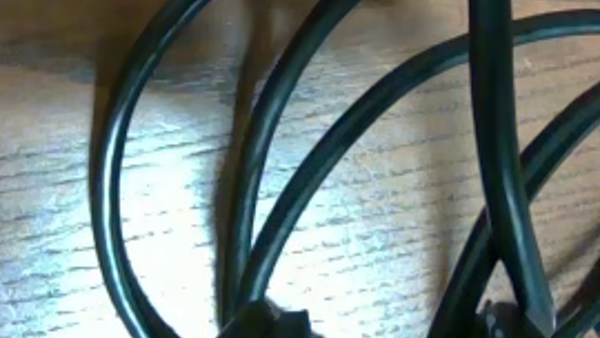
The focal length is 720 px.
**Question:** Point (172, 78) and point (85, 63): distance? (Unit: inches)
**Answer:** 0.5 in.

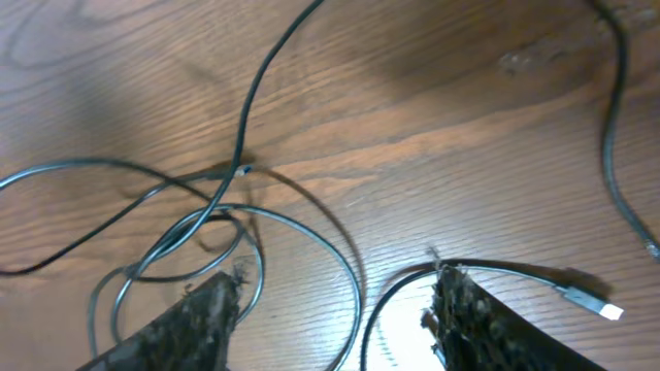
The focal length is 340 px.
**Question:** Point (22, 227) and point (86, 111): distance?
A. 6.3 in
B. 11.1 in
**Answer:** A

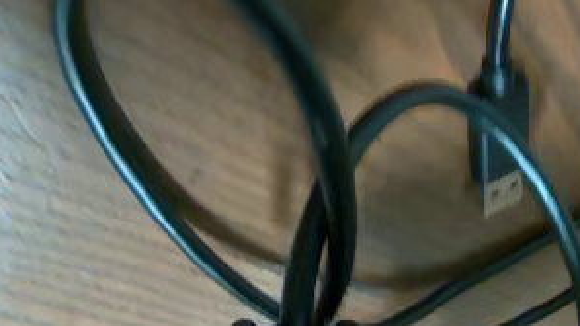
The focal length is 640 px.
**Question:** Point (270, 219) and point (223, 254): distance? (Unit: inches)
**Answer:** 0.5 in.

